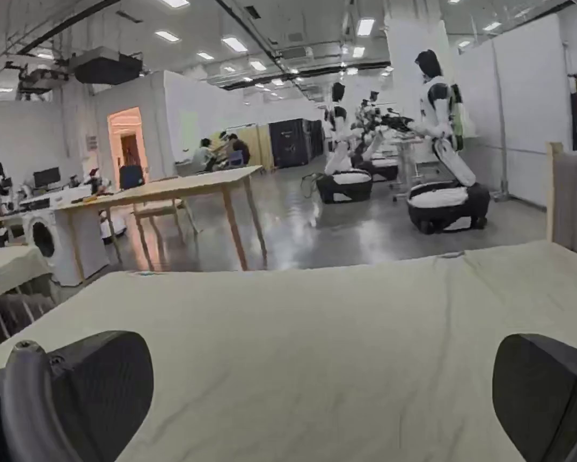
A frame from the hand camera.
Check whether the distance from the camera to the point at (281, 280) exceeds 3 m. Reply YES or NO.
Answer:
NO.
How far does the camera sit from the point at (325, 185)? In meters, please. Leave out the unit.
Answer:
3.82
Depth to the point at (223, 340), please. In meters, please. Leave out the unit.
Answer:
0.80
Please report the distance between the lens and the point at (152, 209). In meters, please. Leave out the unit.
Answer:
3.11
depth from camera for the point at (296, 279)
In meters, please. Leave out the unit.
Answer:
1.09
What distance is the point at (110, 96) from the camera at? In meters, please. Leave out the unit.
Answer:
6.68
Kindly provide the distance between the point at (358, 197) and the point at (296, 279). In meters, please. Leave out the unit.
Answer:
2.94
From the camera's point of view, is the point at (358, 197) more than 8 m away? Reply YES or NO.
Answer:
NO.
